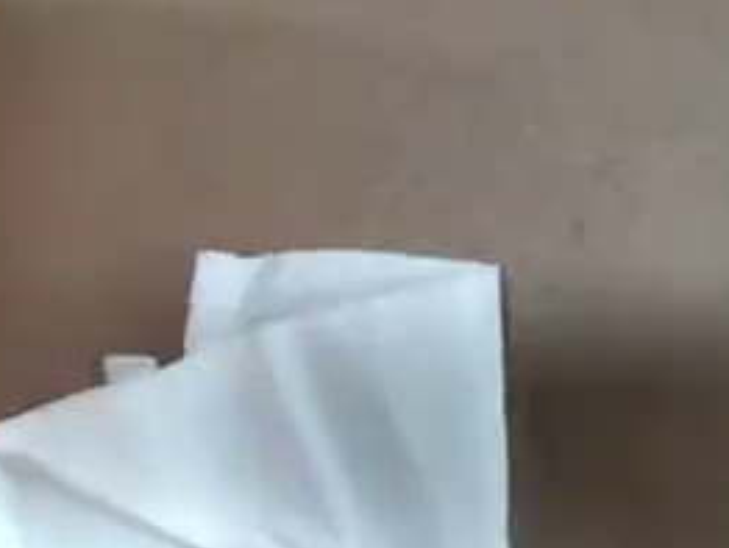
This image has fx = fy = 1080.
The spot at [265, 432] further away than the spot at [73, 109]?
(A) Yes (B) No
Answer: (B)
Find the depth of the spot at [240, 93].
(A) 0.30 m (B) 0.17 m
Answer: (B)
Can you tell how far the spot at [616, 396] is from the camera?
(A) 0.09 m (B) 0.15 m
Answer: (B)
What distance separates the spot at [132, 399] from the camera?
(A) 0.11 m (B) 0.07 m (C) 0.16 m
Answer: (C)
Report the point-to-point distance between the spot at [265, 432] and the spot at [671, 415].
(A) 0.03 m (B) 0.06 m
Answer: (B)
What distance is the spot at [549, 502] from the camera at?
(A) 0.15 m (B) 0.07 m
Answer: (A)
